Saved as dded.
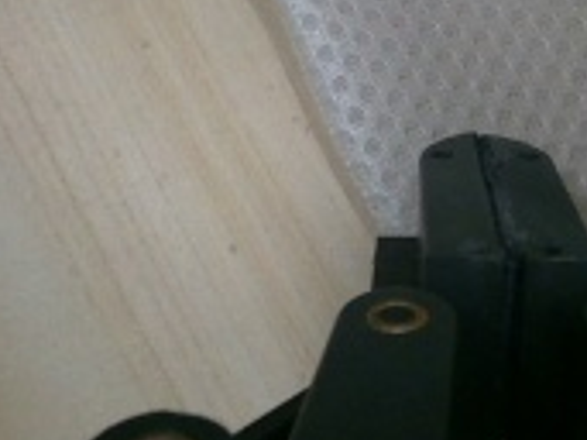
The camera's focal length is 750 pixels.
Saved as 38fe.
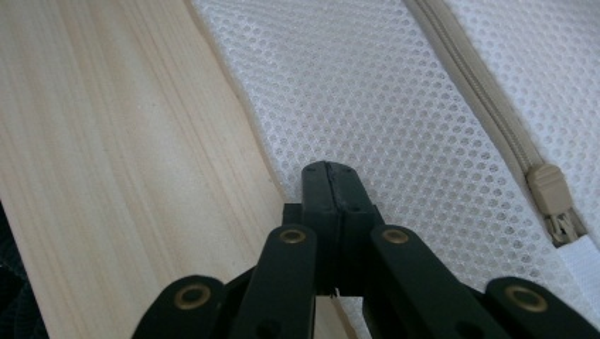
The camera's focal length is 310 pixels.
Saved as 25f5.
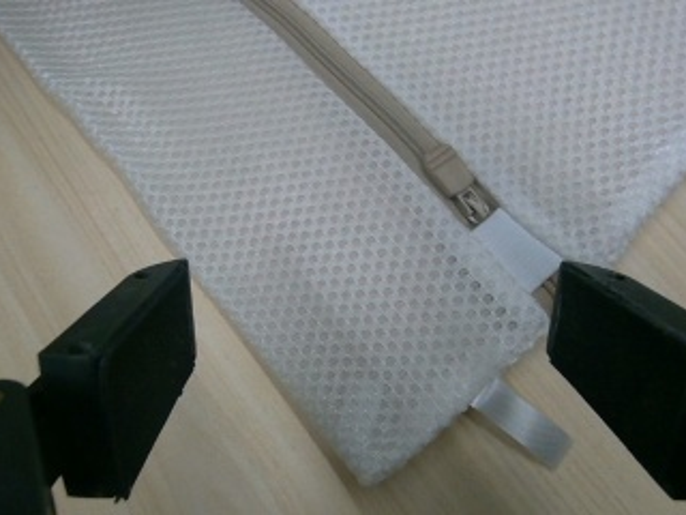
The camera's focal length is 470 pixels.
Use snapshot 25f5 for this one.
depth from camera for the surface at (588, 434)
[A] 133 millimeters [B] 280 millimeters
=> [A]
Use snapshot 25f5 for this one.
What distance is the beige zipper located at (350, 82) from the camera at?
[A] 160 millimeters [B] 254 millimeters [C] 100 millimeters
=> [A]
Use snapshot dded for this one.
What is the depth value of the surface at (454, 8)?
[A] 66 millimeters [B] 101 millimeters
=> [B]
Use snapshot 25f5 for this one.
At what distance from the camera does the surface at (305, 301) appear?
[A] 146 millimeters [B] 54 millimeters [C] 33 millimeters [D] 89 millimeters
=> [A]
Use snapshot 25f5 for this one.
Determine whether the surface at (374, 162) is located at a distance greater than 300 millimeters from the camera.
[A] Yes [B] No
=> [B]
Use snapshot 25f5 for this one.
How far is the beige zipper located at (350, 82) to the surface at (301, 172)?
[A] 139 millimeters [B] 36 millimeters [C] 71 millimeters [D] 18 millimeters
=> [B]
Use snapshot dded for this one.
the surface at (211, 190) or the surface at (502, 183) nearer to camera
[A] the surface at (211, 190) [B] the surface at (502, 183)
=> [B]
